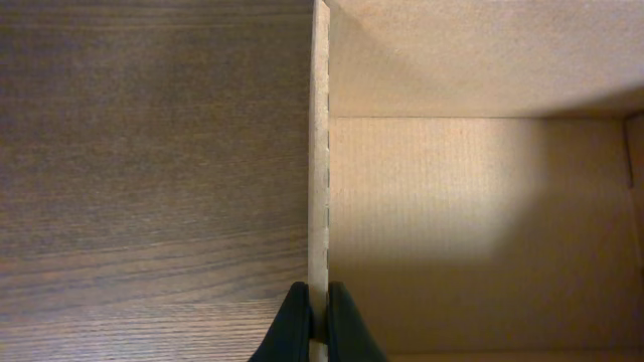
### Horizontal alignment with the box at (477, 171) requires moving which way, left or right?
Looks like right.

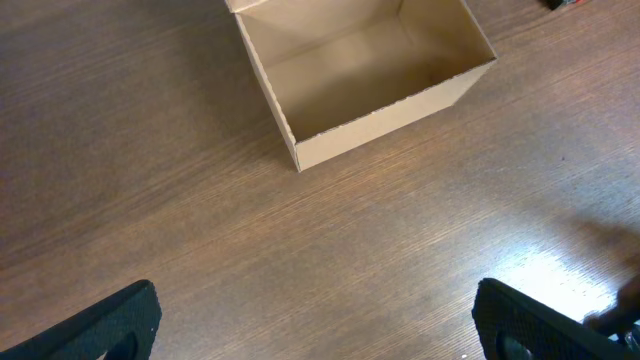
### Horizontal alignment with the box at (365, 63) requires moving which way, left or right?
Looks like right.

